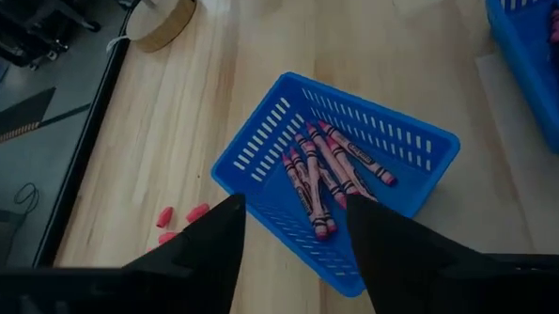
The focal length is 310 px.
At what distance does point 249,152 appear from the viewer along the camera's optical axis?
27.3 centimetres

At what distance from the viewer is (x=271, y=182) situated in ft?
0.953

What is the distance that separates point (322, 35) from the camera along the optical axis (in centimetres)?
34.5

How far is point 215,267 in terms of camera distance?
67mm

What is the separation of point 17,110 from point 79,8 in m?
1.343

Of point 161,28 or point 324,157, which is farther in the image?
point 161,28

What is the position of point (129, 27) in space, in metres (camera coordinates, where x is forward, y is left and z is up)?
(0.542, 0.273, 0.235)

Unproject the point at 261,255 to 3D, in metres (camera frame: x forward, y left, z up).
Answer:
(0.269, 0.016, -0.087)

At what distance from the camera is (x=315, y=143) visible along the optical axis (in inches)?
10.95

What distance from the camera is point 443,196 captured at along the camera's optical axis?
22.0 centimetres

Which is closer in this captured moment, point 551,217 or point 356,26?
point 551,217

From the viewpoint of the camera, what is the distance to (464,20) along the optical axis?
0.270 m

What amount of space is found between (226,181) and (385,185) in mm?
128

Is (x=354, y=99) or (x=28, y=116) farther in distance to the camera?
(x=28, y=116)

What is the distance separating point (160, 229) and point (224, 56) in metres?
0.242

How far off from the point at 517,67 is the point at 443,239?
195mm

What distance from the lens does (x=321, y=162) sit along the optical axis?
0.271 m

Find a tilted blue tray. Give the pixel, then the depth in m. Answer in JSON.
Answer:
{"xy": [412, 138], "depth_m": 0.205}
